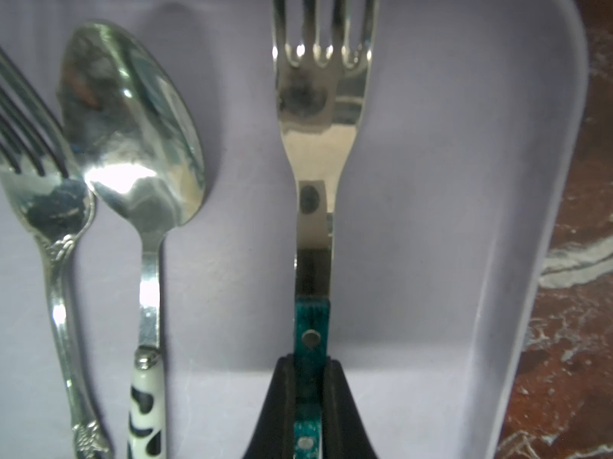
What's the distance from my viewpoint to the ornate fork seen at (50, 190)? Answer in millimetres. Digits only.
85
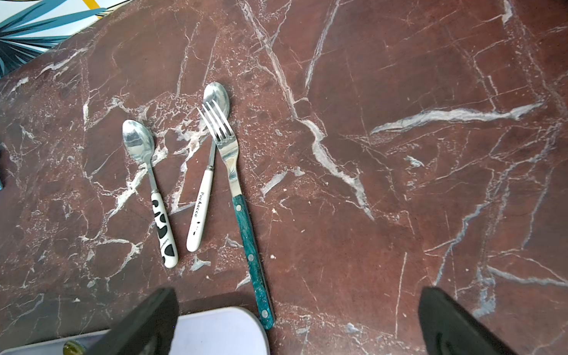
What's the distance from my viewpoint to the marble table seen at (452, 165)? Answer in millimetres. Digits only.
210
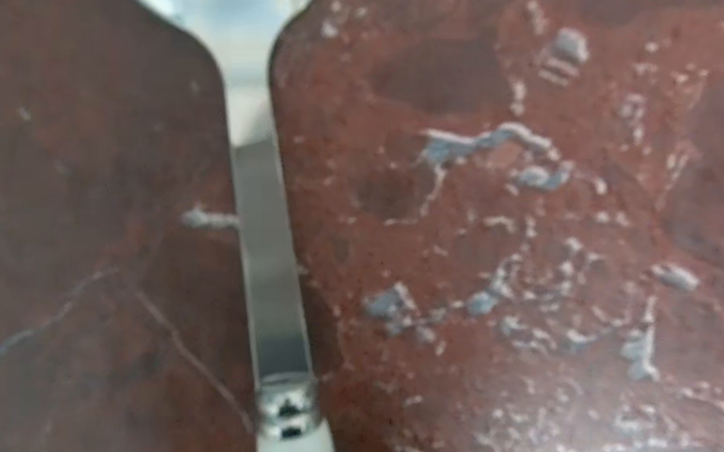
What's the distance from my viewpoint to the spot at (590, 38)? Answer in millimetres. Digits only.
84
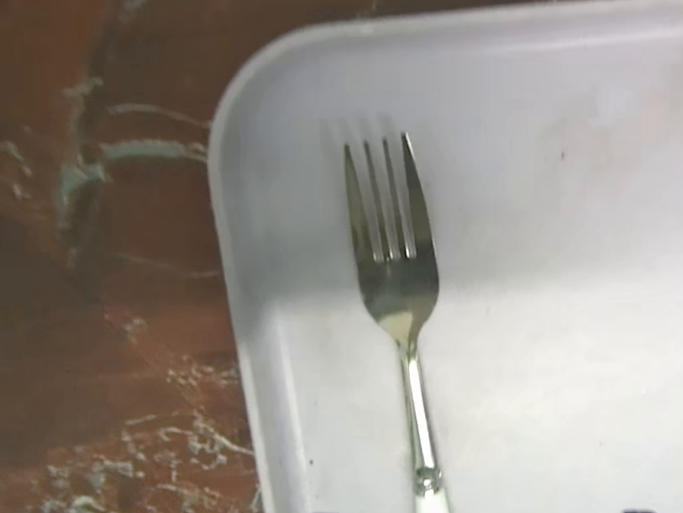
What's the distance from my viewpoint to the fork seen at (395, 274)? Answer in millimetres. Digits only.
166
